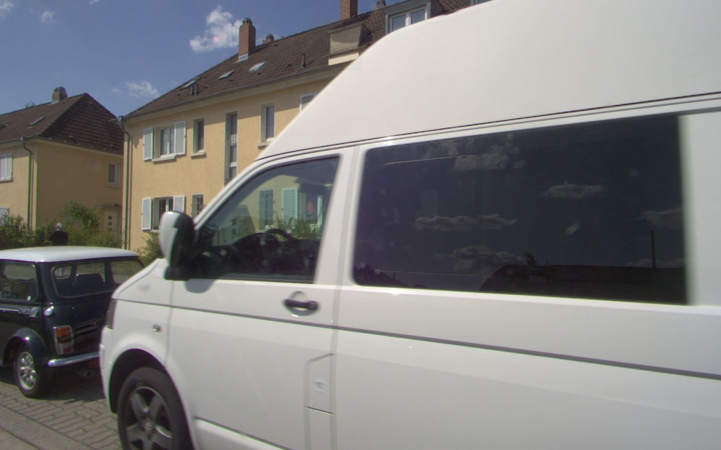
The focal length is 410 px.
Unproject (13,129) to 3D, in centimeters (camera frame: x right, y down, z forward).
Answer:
(-2147, -567, 2474)

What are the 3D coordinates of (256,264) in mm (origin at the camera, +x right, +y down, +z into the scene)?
(-691, 251, 2697)

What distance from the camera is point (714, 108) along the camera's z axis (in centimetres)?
121

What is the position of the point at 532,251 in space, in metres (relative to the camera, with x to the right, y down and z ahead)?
(0.57, 0.09, 1.39)

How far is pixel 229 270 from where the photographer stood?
90.0 inches

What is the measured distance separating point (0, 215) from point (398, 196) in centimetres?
2886

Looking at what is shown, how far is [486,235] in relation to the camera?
1.53 metres

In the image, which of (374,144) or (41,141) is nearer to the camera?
(374,144)

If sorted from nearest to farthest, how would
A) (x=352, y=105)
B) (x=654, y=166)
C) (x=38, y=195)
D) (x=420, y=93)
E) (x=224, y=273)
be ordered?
(x=654, y=166), (x=420, y=93), (x=352, y=105), (x=224, y=273), (x=38, y=195)

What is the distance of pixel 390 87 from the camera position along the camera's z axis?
187 centimetres

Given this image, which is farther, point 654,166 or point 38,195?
point 38,195

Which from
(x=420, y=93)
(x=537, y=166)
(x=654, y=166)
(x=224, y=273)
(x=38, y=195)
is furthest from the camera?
(x=38, y=195)

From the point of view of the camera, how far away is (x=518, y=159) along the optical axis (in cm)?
150

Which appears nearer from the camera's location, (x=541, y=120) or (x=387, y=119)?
(x=541, y=120)

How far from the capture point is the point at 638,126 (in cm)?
138

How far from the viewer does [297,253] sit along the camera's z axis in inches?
97.5

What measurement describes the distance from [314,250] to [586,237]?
3.51 ft

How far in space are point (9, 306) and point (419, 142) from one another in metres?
4.35

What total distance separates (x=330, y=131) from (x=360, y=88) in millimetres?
239

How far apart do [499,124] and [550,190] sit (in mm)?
283

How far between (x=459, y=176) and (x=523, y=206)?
29 cm

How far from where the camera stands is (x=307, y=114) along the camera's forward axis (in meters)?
2.09

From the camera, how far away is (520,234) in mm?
1433
